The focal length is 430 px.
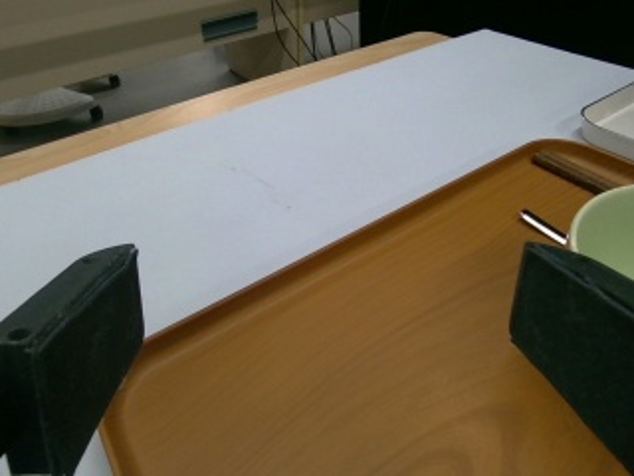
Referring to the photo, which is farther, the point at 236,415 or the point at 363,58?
the point at 363,58

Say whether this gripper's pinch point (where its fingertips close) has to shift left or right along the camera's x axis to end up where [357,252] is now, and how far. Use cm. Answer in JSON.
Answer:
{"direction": "right", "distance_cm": 2.5}

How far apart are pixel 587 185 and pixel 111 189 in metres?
0.352

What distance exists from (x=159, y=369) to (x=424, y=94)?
37.3 cm

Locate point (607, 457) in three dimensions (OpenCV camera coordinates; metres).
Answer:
(0.117, 0.089, 0.184)

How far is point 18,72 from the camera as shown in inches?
44.24

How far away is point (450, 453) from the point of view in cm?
18.2

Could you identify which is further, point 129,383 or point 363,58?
point 363,58

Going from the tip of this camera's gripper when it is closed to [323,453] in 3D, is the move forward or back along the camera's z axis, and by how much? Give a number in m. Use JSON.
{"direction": "forward", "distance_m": 0.067}

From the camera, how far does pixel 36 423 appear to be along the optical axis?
2.27 inches

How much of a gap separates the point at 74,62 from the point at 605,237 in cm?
140.0

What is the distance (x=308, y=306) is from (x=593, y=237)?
0.465ft

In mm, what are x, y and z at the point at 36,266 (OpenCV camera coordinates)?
(-182, 19, 263)

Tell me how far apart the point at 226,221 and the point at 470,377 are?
0.180m

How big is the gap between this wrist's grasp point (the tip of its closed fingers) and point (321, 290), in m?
0.136

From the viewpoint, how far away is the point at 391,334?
0.743ft

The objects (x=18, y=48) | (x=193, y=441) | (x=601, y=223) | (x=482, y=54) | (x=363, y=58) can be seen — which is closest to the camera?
(x=193, y=441)

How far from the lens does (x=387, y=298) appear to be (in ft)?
0.802

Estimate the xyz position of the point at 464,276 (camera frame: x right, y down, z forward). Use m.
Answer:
(0.085, 0.022, 0.257)

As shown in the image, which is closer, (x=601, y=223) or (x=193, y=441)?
(x=193, y=441)

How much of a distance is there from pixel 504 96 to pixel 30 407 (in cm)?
47.8

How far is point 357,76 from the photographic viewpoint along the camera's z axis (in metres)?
0.488

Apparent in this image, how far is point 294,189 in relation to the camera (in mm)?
326

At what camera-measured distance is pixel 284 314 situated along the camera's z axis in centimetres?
23.6

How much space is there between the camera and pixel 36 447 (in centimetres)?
5.9

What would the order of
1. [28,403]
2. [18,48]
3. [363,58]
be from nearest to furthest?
[28,403], [363,58], [18,48]

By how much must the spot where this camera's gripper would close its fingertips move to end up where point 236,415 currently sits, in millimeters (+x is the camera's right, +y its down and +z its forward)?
(-36, 73, 78)
